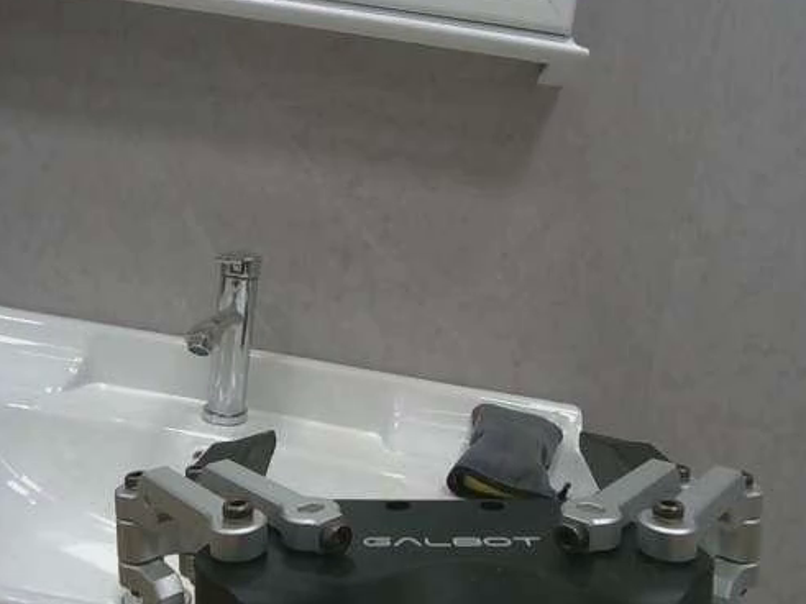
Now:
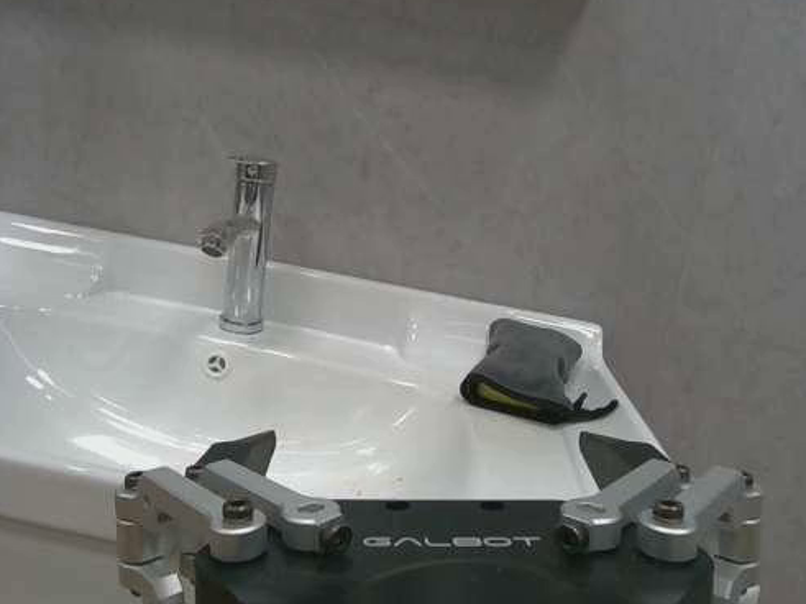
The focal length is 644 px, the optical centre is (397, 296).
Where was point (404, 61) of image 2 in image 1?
[383, 156]
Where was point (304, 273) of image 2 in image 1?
[287, 361]
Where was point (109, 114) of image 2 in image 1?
[92, 206]
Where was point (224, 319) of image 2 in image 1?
[208, 411]
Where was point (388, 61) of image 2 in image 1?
[367, 156]
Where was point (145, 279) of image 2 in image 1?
[126, 370]
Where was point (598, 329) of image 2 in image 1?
[577, 411]
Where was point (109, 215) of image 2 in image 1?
[90, 306]
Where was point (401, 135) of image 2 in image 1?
[381, 226]
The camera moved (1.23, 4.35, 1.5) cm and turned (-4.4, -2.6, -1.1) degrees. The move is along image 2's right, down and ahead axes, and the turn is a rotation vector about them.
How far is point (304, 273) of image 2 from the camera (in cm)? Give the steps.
In image 1: (287, 361)
Lens distortion: small
Without the rotation = (287, 361) rotated by (4.4, 2.6, 1.1) degrees = (317, 309)
Shift in y = 309 - 273 = 36 px
Pixels from centre = 309 - 296 = 13 px
Depth = (focal length · move down - pixels from centre · move ahead) / shift = (644 · 4.35 - 13 · 1.5) / 36 = (2801.4 - 19.5) / 36 = 2781.9 / 36 = 77.3 cm
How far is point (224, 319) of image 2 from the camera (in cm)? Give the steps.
In image 1: (208, 411)
Lens distortion: small
Without the rotation = (208, 411) rotated by (4.4, 2.6, 1.1) degrees = (239, 356)
Shift in y = 356 - 319 = 37 px
Pixels from centre = 356 - 296 = 60 px
Depth = (focal length · move down - pixels from centre · move ahead) / shift = (644 · 4.35 - 60 · 1.5) / 37 = (2801.4 - 90) / 37 = 2711.4 / 37 = 73.3 cm
